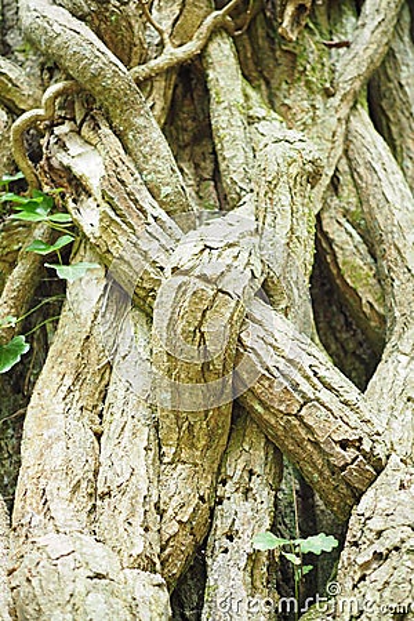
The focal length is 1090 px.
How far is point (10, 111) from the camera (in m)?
1.110
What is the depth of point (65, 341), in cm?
98.3
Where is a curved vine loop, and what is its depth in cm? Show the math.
Location: (32, 122)
Edges: (18, 166), (60, 82)
Apparent span = √((60 − 18)² + (166 − 82)²) = 94 px
Real span ≈ 9.0 cm
Distance from the camera = focal length × real span ÷ apparent span = 1090 × 9.0 ÷ 94 = 104.4 cm
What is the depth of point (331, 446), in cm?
87.1
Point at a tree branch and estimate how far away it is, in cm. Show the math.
Location: (269, 392)
Edges: (54, 149), (371, 480)
Apparent span = √((371 − 54)² + (480 − 149)²) = 458 px
Real span ≈ 37.3 cm
Distance from the camera = focal length × real span ÷ apparent span = 1090 × 37.3 ÷ 458 = 88.8 cm
